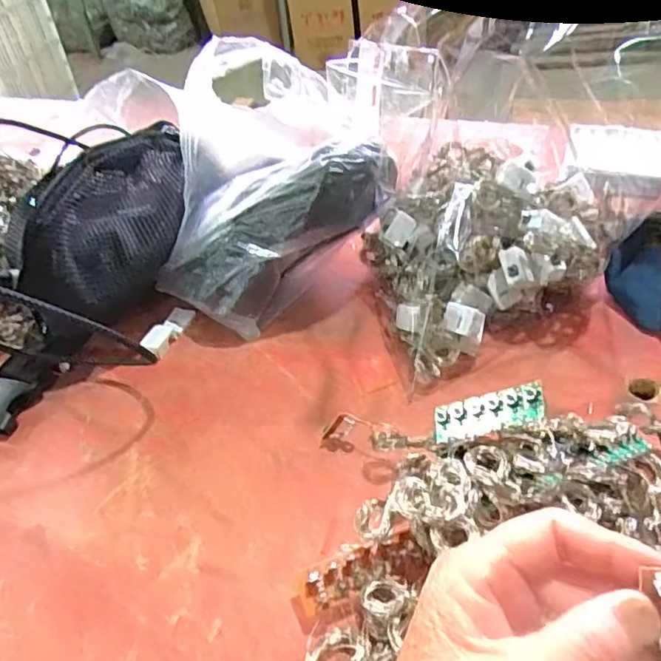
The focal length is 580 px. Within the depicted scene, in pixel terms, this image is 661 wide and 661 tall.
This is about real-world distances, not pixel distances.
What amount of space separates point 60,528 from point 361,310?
10.08 inches

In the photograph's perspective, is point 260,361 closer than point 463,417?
No

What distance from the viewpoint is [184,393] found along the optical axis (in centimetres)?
41.7

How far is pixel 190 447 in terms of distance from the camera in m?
0.380

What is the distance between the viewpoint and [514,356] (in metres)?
0.411

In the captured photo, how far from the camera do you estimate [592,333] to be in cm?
42.0

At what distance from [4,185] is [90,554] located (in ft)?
1.373

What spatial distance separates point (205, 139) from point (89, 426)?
0.724ft

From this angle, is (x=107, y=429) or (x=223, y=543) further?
(x=107, y=429)

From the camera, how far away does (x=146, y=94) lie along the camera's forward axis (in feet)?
1.791

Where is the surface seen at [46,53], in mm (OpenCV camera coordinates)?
(-1084, -1056, 2216)

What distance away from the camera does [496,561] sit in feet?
0.679

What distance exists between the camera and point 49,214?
0.395 m

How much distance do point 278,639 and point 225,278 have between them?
0.242 metres

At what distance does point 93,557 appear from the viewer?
0.329 meters

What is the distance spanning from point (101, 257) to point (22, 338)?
0.388ft

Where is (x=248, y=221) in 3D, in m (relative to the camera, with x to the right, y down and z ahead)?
(-0.059, -0.079, 0.420)

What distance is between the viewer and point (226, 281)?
0.428 meters

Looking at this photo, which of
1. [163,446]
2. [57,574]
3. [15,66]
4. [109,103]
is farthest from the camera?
[15,66]

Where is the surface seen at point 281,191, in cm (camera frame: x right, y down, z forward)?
(-3.4, -9.7, 40.7)

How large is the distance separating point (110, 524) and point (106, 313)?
0.508ft

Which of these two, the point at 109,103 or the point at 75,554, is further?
the point at 109,103

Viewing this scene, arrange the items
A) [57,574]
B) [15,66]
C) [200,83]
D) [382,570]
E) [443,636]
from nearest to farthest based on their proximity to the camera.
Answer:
[443,636], [382,570], [57,574], [200,83], [15,66]
